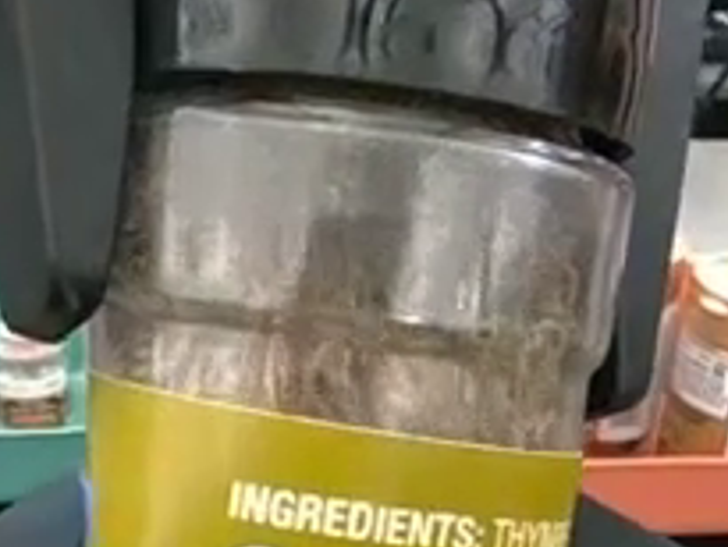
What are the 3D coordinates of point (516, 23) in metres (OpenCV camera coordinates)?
(0.010, -0.016, 0.079)

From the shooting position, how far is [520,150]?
80 millimetres

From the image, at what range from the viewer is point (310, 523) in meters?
0.076

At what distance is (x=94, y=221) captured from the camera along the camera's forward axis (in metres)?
0.080

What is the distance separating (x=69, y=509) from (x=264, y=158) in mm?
34

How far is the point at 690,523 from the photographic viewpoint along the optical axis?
1.762 ft

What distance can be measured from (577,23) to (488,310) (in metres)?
0.020

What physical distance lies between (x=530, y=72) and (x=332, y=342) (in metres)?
0.022

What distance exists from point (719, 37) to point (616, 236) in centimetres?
100.9

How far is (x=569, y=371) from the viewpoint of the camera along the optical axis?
3.35 inches

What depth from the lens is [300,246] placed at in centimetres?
7.7

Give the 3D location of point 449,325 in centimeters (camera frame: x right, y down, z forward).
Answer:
(0.5, 0.3, 7.8)

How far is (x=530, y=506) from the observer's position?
0.082 meters

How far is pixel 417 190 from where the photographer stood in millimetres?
77

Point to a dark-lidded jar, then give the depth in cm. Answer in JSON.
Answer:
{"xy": [356, 360], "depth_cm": 7.7}
